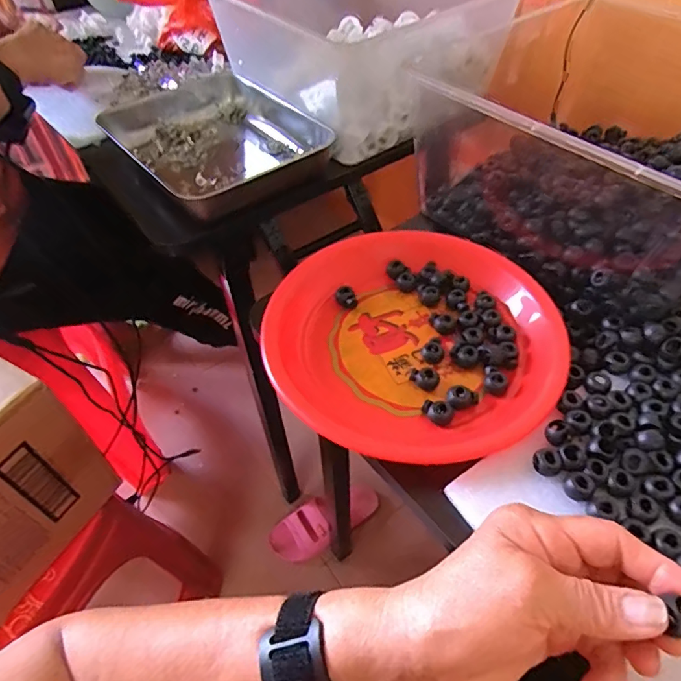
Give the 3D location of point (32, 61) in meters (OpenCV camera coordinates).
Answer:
(-0.371, -0.336, 0.597)

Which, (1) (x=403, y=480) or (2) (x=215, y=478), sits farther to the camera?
(2) (x=215, y=478)

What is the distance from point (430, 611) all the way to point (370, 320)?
0.239 meters

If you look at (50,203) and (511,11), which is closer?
(511,11)

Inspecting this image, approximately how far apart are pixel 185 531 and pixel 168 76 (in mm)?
851

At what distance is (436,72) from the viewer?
0.571 m

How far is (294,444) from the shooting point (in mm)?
1090

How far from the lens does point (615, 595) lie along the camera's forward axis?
0.748 ft

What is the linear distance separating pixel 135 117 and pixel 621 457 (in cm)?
64.8

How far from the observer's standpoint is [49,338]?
2.533 feet

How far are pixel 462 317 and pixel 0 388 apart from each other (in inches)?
18.66

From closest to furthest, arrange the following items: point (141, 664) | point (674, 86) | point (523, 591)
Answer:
point (523, 591) < point (141, 664) < point (674, 86)

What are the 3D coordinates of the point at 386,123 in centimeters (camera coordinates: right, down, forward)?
(5.4, -25.5, 58.4)

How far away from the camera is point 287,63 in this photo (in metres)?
0.649

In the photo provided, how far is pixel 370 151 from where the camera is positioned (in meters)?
0.593

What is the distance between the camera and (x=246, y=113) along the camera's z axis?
69.6 centimetres

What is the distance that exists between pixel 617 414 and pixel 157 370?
120.0cm

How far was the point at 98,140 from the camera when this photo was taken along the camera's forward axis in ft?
2.120

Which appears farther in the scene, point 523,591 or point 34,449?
point 34,449

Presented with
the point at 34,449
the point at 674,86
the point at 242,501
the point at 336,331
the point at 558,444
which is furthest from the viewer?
the point at 242,501

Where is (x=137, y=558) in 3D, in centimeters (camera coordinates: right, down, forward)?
(-28.5, 30.5, 69.5)

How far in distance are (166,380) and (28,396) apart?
83.5 cm

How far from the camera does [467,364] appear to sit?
0.385 metres
